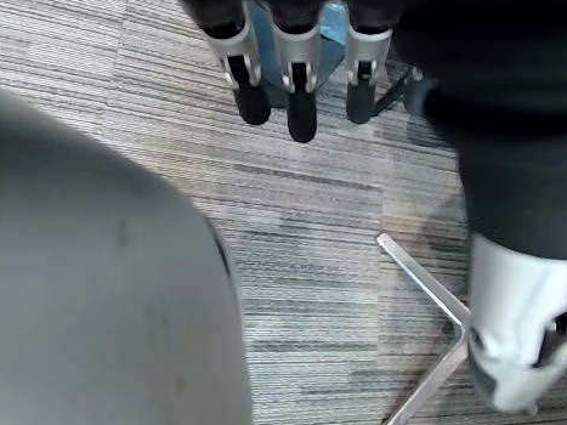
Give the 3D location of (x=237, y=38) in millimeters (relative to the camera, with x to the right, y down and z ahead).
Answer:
(-15, -59, 125)

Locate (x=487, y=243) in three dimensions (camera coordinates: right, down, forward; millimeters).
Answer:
(37, 6, 63)

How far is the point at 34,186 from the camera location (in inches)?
4.20

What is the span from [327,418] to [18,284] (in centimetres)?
61.2

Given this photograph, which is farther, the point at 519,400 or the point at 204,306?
the point at 204,306

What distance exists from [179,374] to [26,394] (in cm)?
4.3

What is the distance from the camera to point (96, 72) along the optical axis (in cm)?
58.8

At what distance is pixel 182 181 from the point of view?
23.46 inches

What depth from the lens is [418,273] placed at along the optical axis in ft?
2.074

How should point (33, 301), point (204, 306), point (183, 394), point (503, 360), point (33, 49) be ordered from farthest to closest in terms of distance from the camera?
point (33, 49), point (204, 306), point (183, 394), point (33, 301), point (503, 360)

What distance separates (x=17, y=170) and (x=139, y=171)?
47mm

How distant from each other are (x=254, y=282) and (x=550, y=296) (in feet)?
1.838

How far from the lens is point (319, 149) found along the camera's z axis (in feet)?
2.181

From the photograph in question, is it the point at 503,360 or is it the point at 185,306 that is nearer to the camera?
the point at 503,360

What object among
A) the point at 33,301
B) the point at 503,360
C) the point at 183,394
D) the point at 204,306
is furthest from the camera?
the point at 204,306

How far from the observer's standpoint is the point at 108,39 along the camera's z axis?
0.600 m

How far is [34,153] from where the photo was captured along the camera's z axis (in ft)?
0.367

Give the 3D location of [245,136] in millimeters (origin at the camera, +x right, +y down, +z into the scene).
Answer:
(-62, -130, 633)

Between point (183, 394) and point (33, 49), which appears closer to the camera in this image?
point (183, 394)

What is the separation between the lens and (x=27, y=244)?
10.0 cm

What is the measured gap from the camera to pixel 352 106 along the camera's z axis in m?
0.174

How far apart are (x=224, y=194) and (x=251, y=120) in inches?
17.78

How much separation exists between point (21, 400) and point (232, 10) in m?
0.106
